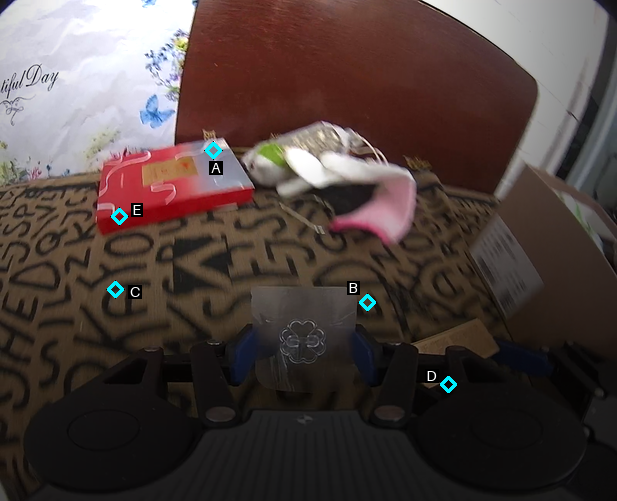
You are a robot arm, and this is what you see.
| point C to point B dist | 18.2 centimetres |
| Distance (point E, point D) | 23.1 centimetres |
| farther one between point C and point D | Point C |
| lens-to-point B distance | 20.6 centimetres |
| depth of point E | 18.8 centimetres |
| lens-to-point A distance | 26.4 centimetres |
